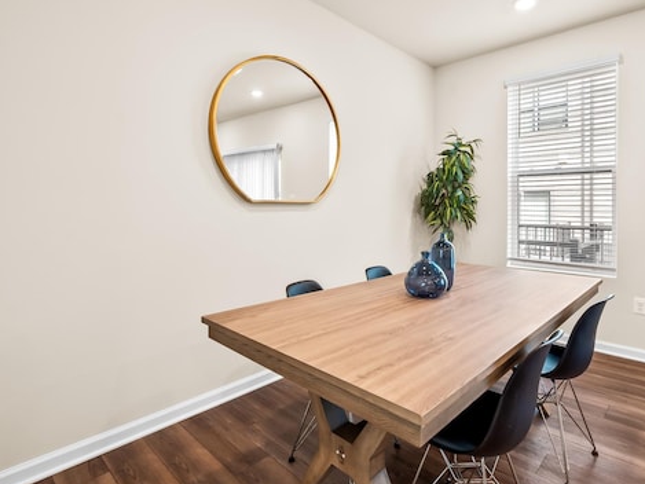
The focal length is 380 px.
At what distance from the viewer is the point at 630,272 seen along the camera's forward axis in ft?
9.29

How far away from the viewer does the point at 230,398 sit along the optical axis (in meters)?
2.59

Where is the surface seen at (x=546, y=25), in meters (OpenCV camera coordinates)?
(1.89, -1.82, 3.02)

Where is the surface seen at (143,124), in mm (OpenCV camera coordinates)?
(-941, -631, 2175)

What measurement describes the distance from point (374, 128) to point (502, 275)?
1787 mm

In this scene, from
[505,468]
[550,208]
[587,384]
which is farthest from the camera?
[550,208]

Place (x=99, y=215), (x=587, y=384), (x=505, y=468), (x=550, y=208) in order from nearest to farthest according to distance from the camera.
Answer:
(x=505, y=468)
(x=99, y=215)
(x=587, y=384)
(x=550, y=208)

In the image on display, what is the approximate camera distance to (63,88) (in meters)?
1.94

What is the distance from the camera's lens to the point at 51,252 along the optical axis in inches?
76.5

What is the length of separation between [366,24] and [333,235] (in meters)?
1.80

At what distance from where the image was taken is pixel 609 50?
9.35ft

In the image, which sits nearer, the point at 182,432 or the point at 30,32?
the point at 30,32

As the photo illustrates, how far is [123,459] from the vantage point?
202 centimetres

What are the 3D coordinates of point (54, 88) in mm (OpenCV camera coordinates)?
(-1220, -708, 1916)

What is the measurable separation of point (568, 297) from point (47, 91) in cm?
264

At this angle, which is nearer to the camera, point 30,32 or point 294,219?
point 30,32

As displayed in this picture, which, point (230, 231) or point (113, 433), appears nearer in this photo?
point (113, 433)

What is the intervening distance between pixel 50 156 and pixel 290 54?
5.45 ft

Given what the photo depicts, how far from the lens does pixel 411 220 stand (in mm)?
3897

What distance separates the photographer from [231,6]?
8.12 ft

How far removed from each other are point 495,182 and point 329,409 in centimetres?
293

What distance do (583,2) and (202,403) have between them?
152 inches

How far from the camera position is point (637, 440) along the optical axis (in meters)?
1.82
